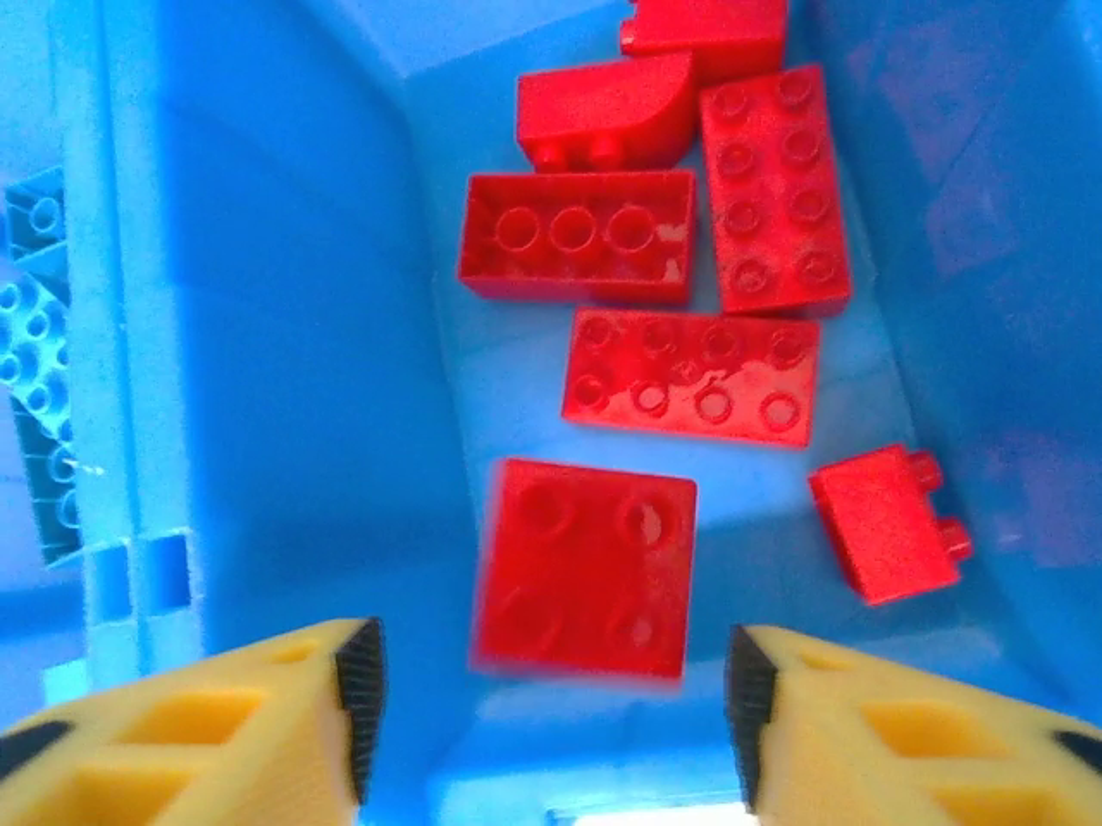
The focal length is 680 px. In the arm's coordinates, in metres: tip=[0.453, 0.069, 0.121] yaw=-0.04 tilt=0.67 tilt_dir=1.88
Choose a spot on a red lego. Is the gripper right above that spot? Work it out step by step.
Red lego: at (713, 377)
Where the gripper would land: (631, 598)
Gap right in the image ≈ 0.020 m
Gap up in the image ≈ 0.054 m
Image right, in the arm's axes = (cos(yaw), sin(yaw)) = (cos(-0.04), sin(-0.04)) = (0.999, -0.040)
Image up, in the arm's axes = (-sin(yaw), cos(yaw)) = (0.040, 0.999)
Move = gap right × image right + gap up × image up = 0.020 × (0.999, -0.040) + 0.054 × (0.040, 0.999) = (0.022, 0.053) m
Target = tip + move = (0.453, 0.069) + (0.022, 0.053) = (0.475, 0.122) m
Length of the move = √(0.022² + 0.053²) = 0.057 m
Lined up (within 0.02 m)? 0.057 ≥ 0.02, so no
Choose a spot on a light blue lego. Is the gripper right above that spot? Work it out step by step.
Light blue lego: at (37, 198)
Where the gripper would land: (631, 598)
Gap right in the image ≈ -0.209 m
Gap up in the image ≈ 0.129 m
Image right, in the arm's axes = (cos(yaw), sin(yaw)) = (cos(-0.04), sin(-0.04)) = (0.999, -0.040)
Image up, in the arm's axes = (-sin(yaw), cos(yaw)) = (0.040, 0.999)
Move = gap right × image right + gap up × image up = -0.209 × (0.999, -0.040) + 0.129 × (0.040, 0.999) = (-0.204, 0.137) m
Target = tip + move = (0.453, 0.069) + (-0.204, 0.137) = (0.249, 0.206) m
Length of the move = √((-0.204)² + 0.137²) = 0.246 m
Lined up (within 0.02 m)? 0.246 ≥ 0.02, so no
